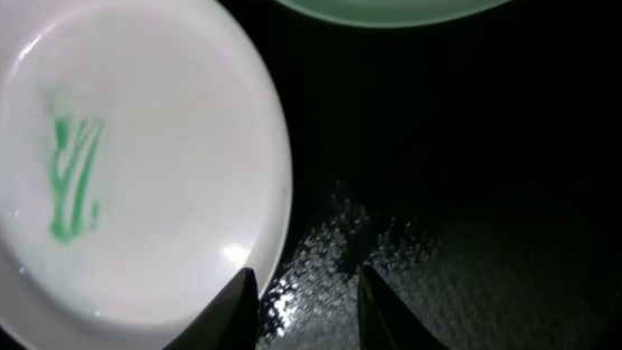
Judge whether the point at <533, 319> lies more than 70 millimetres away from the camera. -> yes
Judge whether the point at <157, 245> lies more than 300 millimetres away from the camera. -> no
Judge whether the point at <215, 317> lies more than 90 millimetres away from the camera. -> no
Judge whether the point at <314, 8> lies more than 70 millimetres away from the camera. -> yes
